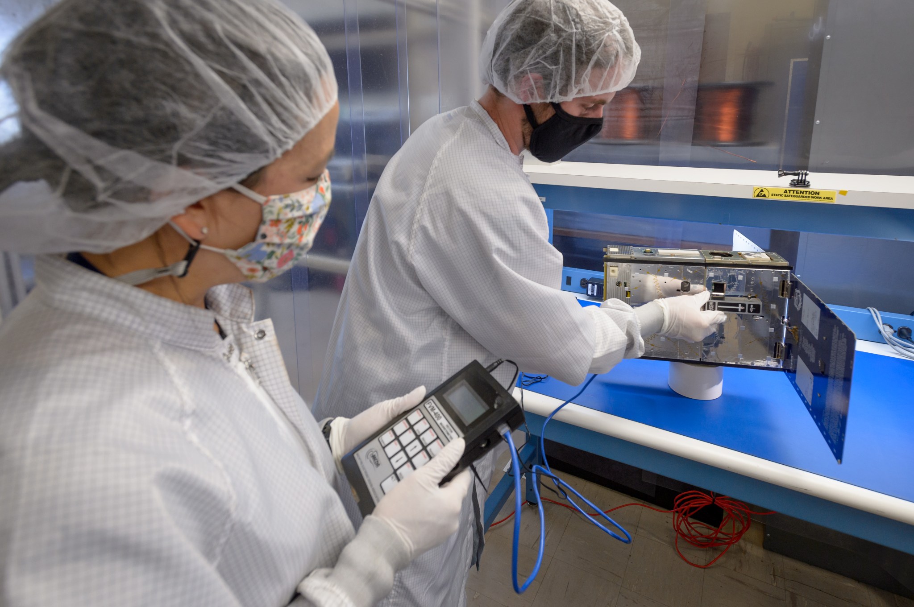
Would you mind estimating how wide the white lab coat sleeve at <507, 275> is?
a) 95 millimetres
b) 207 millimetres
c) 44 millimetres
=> b) 207 millimetres
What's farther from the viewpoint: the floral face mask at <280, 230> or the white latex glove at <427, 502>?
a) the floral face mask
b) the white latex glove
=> b) the white latex glove
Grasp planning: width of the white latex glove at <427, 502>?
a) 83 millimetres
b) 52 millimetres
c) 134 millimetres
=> a) 83 millimetres
